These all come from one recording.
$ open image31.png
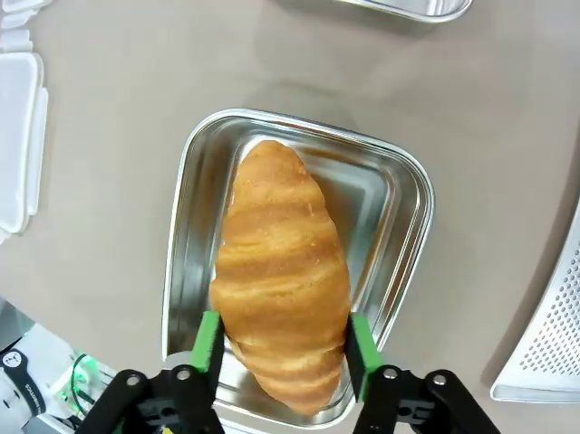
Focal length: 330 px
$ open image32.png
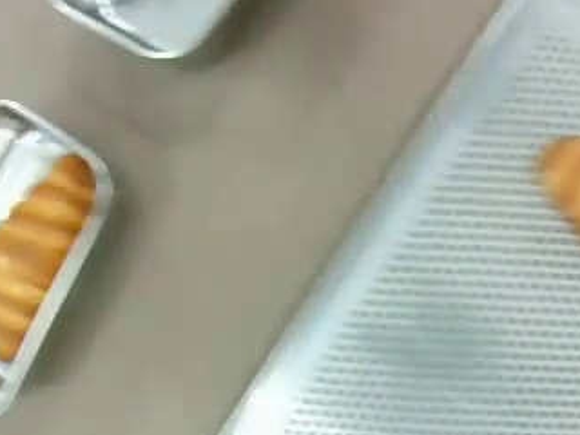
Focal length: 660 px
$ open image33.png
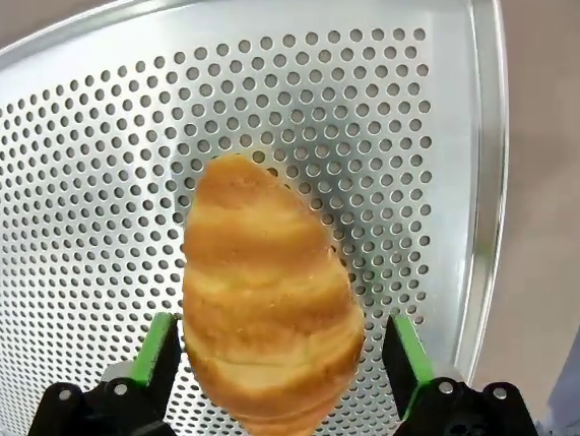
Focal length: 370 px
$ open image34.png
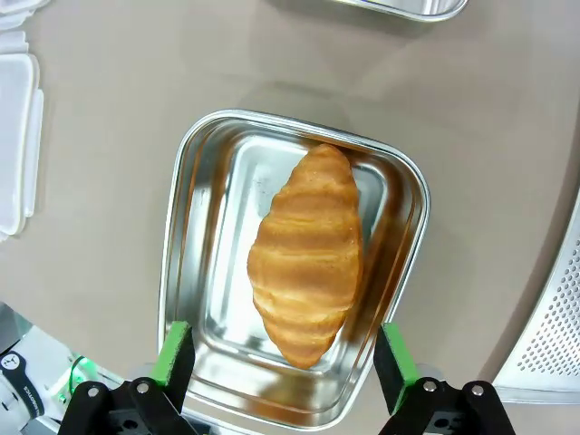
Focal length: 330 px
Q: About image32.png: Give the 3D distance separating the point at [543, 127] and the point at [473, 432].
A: roughly 19.0 centimeters
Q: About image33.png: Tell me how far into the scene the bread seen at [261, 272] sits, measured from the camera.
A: Around 11.4 centimeters.
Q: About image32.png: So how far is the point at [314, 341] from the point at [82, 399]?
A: Approximately 16.9 centimeters.
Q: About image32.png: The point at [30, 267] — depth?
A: The camera is 39.4 centimeters from the point at [30, 267].
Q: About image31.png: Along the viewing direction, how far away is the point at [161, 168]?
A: That's 22.4 centimeters.
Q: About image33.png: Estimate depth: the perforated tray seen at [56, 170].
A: I'd estimate 14.2 centimeters.
